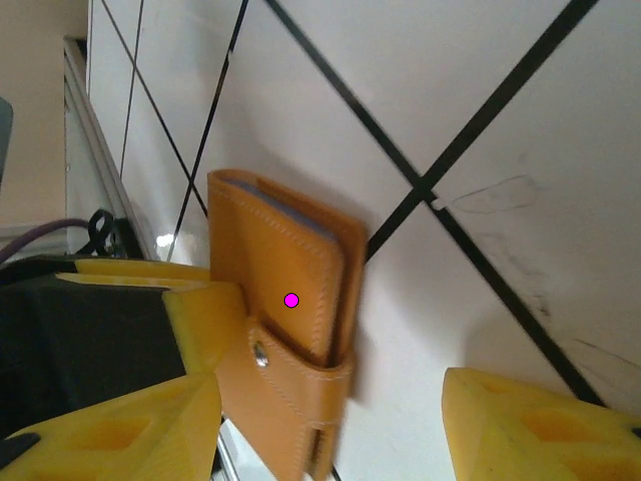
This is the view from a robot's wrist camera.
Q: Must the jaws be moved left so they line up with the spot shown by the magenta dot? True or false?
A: true
